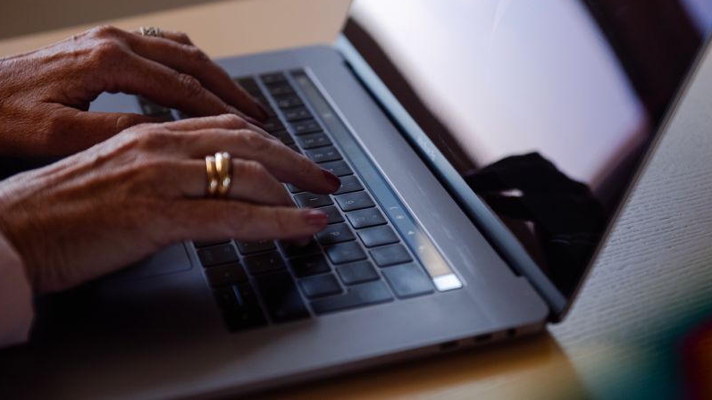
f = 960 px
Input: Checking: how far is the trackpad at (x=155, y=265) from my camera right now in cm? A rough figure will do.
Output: 46 centimeters
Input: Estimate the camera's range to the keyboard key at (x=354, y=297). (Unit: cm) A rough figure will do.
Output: 43 centimeters
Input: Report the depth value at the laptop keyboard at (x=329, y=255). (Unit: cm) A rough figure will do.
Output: 46 centimeters
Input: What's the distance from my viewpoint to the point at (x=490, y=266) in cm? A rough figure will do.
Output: 45 centimeters
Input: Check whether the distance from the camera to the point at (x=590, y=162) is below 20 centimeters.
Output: No
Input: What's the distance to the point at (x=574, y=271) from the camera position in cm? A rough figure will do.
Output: 43 centimeters
